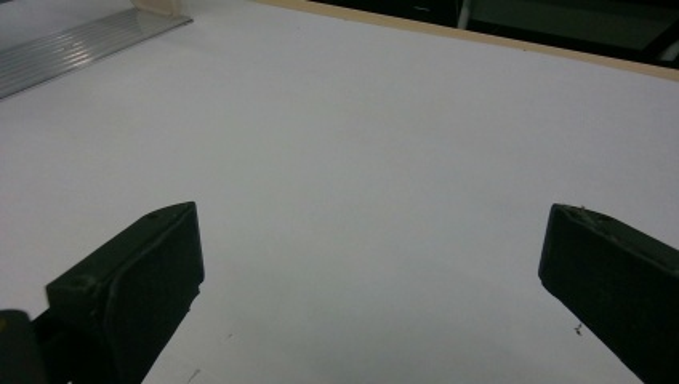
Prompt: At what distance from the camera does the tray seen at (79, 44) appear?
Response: 35.2 centimeters

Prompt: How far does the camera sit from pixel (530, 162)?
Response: 22.9 centimeters

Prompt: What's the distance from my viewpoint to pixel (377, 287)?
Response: 16.4 centimeters

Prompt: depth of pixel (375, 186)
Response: 21.2 centimeters

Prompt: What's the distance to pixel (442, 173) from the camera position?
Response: 22.0 centimeters

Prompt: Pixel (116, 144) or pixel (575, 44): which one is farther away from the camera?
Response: pixel (575, 44)

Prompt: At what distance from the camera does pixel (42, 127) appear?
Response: 25.3 centimeters

